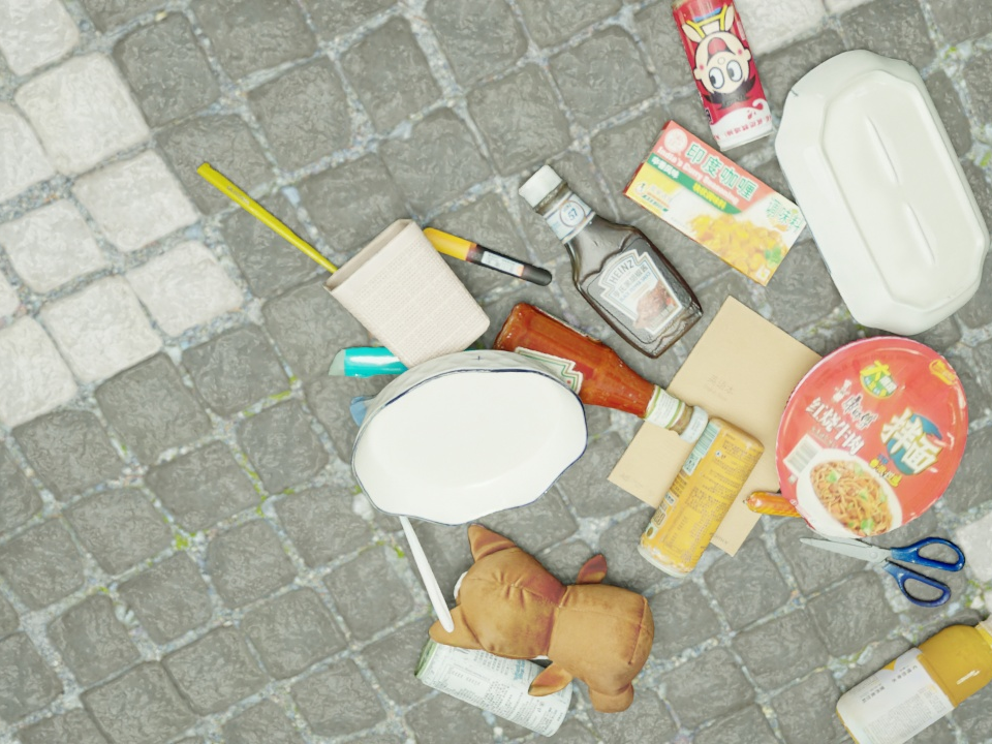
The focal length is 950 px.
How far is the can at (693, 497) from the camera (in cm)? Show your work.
Edges: (739, 429), (656, 568)
Physical size ≈ 15.1 cm
Apparent size = √((739 − 656)² + (568 − 429)²) = 162 px
Depth = focal length × physical size / apparent size = 950 × 15.1 / 162 = 88.5 cm
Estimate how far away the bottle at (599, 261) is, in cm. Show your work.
Edges: (532, 175), (681, 337)
Physical size ≈ 19.8 cm
Apparent size = √((681 − 532)² + (337 − 175)²) = 220 px
Depth = focal length × physical size / apparent size = 950 × 19.8 / 220 = 85.5 cm
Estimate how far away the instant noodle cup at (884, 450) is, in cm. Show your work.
Edges: (871, 338), (871, 536)
Physical size ≈ 18.5 cm
Apparent size = 536 − 338 = 198 px
Depth = focal length × physical size / apparent size = 950 × 18.5 / 198 = 88.8 cm
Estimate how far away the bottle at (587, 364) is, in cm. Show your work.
Edges: (505, 319), (699, 438)
Physical size ≈ 20.7 cm
Apparent size = √((699 − 505)² + (438 − 319)²) = 228 px
Depth = focal length × physical size / apparent size = 950 × 20.7 / 228 = 86.2 cm
